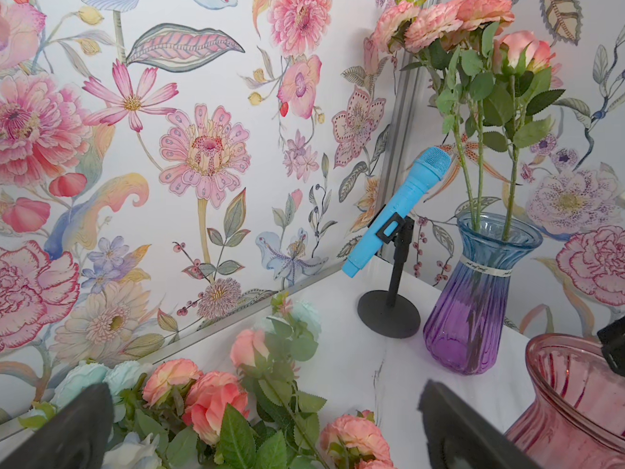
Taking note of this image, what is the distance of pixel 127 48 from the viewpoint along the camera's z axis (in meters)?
0.334

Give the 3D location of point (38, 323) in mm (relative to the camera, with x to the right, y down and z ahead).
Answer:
(-349, 107, 366)

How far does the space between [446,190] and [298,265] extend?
1.192ft

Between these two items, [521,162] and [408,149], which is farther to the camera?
[408,149]

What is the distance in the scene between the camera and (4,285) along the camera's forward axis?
32.5cm

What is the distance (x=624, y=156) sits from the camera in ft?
1.820

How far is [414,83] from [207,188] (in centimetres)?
51.5

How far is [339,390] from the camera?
48.4 centimetres

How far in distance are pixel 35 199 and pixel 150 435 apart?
27.1 cm

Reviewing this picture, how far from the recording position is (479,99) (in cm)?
50.0

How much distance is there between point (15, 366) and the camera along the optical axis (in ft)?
1.197

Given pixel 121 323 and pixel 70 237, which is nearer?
pixel 70 237

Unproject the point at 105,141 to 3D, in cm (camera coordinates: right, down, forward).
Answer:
(-24.9, -10.5, 35.0)

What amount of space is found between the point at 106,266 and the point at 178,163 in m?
0.164

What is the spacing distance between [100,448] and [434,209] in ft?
2.570

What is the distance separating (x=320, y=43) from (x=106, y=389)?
1.865 ft

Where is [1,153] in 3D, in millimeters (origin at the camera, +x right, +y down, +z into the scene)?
(-321, -78, 284)

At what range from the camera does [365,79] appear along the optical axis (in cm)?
64.8

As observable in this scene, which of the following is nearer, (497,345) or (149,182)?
(149,182)

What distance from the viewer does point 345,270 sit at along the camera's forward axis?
1.789 feet

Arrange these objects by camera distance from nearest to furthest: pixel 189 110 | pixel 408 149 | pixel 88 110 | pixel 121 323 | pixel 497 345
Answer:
pixel 88 110
pixel 189 110
pixel 121 323
pixel 497 345
pixel 408 149

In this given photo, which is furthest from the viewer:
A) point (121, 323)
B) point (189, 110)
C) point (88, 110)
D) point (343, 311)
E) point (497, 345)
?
point (343, 311)

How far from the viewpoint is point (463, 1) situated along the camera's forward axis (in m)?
0.501
